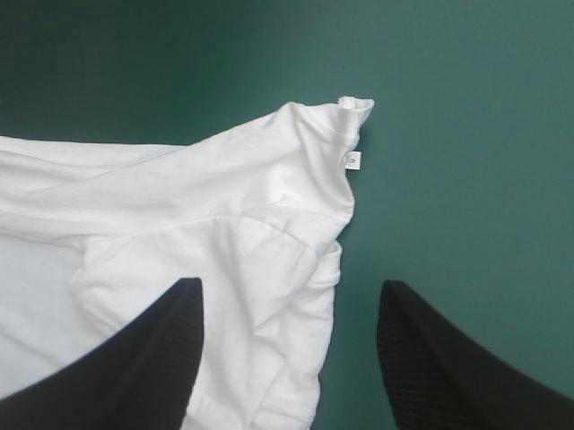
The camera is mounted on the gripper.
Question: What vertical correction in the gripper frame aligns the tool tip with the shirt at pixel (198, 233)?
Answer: 8.9 cm down

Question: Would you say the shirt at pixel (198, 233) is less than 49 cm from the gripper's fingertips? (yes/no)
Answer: Yes

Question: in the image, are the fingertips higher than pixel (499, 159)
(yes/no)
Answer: No

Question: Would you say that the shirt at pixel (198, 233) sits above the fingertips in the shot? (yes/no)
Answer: Yes

